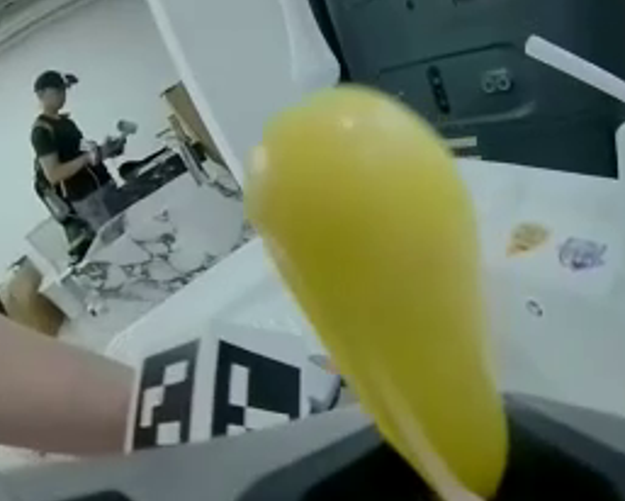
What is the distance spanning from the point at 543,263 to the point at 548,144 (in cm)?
35.2

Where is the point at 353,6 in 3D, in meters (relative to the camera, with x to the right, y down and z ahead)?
(0.044, -0.452, 0.616)

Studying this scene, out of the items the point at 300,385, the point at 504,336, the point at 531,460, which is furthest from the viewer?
the point at 504,336

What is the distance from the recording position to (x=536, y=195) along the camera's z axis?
29.4 cm

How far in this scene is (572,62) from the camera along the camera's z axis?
140 mm

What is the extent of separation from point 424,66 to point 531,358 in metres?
0.515

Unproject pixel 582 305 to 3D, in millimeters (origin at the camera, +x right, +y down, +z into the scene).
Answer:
(183, 44, 208)

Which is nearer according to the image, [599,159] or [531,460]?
[531,460]

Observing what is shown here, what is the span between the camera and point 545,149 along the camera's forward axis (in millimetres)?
490

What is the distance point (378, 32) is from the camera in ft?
1.998

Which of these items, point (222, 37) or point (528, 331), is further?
point (222, 37)

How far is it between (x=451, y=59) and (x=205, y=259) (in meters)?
0.802

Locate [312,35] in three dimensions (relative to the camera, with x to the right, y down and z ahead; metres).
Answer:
(-0.008, -0.123, 0.202)

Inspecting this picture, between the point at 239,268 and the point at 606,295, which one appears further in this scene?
the point at 239,268

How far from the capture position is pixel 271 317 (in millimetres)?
449

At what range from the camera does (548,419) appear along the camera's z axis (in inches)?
2.82

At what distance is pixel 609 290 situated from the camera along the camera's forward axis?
19.0cm

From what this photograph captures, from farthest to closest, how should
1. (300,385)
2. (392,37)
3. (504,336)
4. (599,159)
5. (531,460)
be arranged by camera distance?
1. (392,37)
2. (599,159)
3. (504,336)
4. (300,385)
5. (531,460)

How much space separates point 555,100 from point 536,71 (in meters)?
0.056

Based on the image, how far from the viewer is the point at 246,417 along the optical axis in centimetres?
15.8

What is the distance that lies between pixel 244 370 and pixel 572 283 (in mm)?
219

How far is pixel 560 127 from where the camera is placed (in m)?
0.453

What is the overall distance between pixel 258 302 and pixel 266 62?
46.5cm
